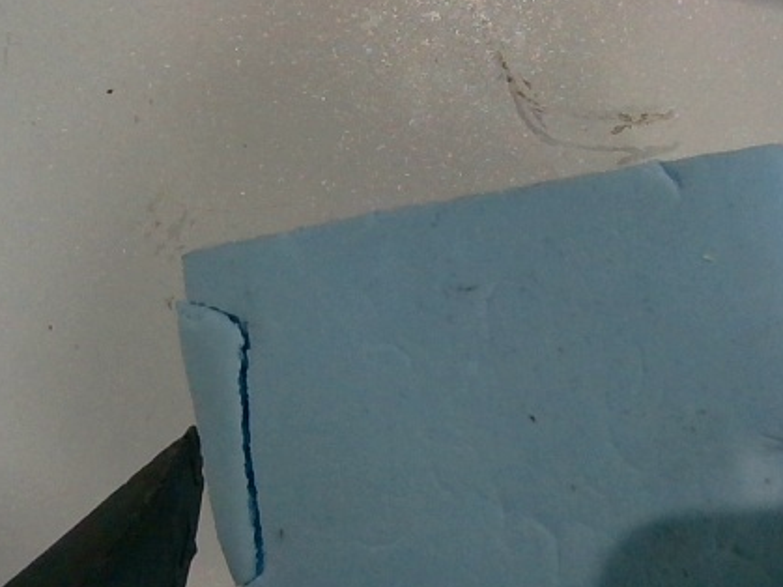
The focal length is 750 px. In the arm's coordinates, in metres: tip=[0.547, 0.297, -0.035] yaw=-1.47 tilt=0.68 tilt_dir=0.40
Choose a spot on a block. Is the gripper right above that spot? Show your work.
Block: at (524, 479)
Going straight down, the gripper lands at: (486, 445)
Offset right in the image ≈ 0.007 m
Offset up in the image ≈ -0.001 m
Image right, in the arm's axes = (cos(yaw), sin(yaw)) = (cos(-1.47), sin(-1.47)) = (0.101, -0.995)
Image up, in the arm's axes = (-sin(yaw), cos(yaw)) = (0.995, 0.101)
Move = offset right · image right + offset up · image up = 0.007 · (0.101, -0.995) + (-0.001) · (0.995, 0.101) = (0.000, -0.007) m
New position = tip + move = (0.547, 0.297) + (0.000, -0.007) = (0.547, 0.290) m
Length of the move = √(0.000² + (-0.007)²) = 0.007 m
Lined up (within 0.02 m)? 0.007 < 0.02, so yes
